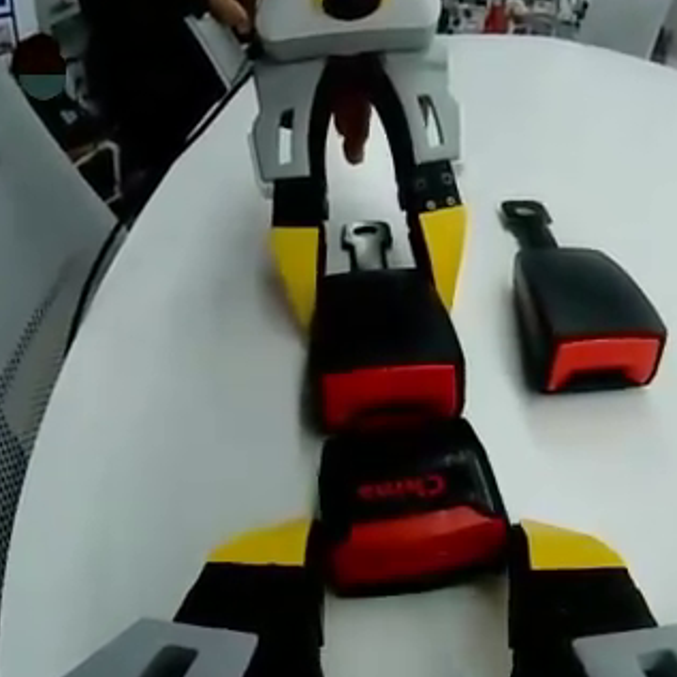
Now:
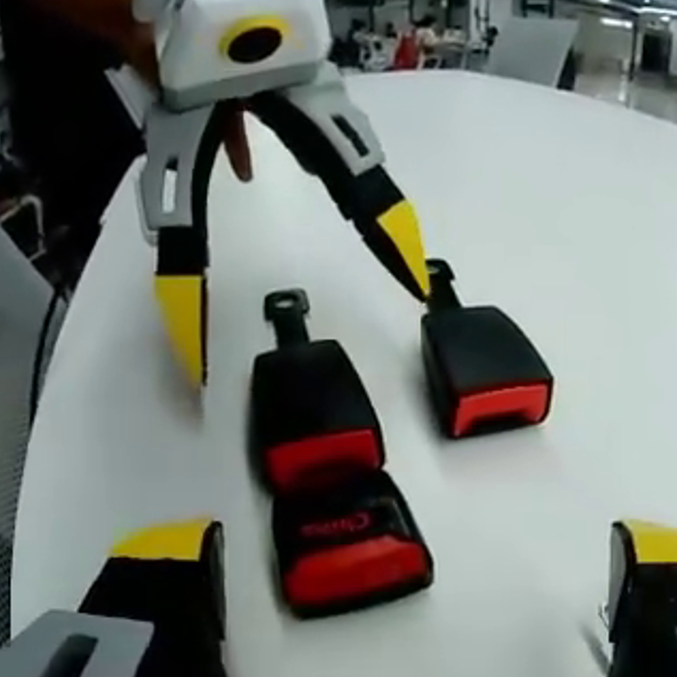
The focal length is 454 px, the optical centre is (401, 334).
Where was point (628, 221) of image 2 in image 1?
out of view
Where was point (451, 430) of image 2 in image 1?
[544, 382]
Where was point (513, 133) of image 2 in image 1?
[609, 96]
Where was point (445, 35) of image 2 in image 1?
[535, 5]
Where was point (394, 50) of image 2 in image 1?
[483, 17]
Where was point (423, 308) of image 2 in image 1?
[517, 245]
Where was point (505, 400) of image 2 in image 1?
[610, 352]
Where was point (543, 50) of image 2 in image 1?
[634, 26]
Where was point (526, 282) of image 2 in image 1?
[627, 236]
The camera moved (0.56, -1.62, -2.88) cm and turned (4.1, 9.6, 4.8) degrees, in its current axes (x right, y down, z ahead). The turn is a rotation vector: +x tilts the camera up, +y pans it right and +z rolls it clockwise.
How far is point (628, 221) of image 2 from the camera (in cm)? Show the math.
In image 1: out of view, so can't triangulate
Depth ≈ 40.2 cm
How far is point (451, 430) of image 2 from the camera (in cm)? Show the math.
In image 1: (544, 382)
Lens distortion: small
Without the rotation = (544, 382) rotated by (-4.1, -9.6, -4.8) degrees = (470, 404)
Disparity in y = 404 - 430 = -26 px
Pixels from centre = 404 - 334 = 70 px
Depth = (focal length * move down - pixels from centre * move ahead) / disparity = (454 * (-1.62) - 70 * (-2.88)) / (-26) = (-735.48 - (-201.6)) / (-26) = -533.88 / (-26) = 20.5 cm
